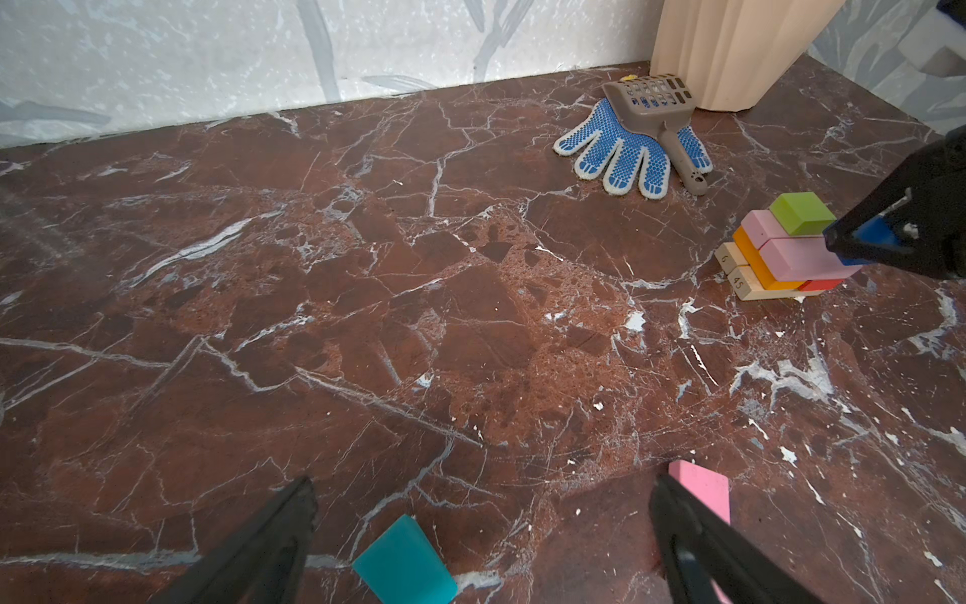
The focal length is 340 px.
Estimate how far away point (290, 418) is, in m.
0.22
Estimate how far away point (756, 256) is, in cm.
28.5
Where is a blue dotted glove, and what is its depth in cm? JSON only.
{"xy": [624, 151], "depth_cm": 38.6}
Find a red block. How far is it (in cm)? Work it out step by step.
Location: (820, 285)
Opposite edges: (799, 286), (841, 283)
Span in the image = sqrt((841 - 799)**2 + (286 - 283)**2) = 42 px
Physical span ~ 3.3 cm
Distance = focal length * physical span / span in the image = 340 * 3.3 / 42 = 26.7 cm
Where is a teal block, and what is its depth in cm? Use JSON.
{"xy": [403, 561], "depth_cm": 16.3}
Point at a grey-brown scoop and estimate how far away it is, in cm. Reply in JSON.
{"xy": [650, 102], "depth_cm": 40.4}
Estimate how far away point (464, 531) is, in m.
0.20
